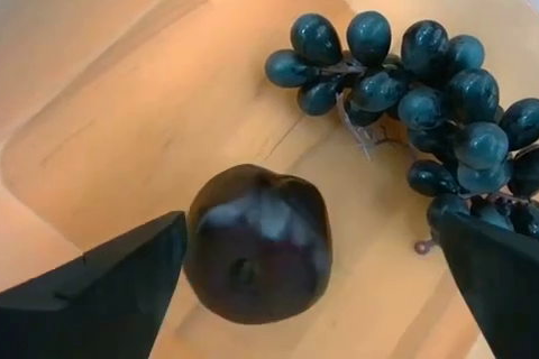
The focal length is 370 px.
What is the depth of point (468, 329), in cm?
19.7
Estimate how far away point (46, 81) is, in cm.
14.6
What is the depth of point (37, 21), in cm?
14.4
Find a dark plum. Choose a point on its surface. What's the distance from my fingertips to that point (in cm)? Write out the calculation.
Where the fingertips would meet: pixel (316, 223), depth ≈ 11.0 cm
Dark plum: pixel (257, 245), depth ≈ 12.0 cm
Forward = object depth − fingertip depth = 12.0 − 11.0 = 1.0 cm
Right of the fingertips ≈ -1.8 cm
Down from the fingertips ≈ 0.9 cm
Total distance = √(forward² + right² + down²) = √(1.0² + (-1.8)² + 0.9²) = 2.2 cm
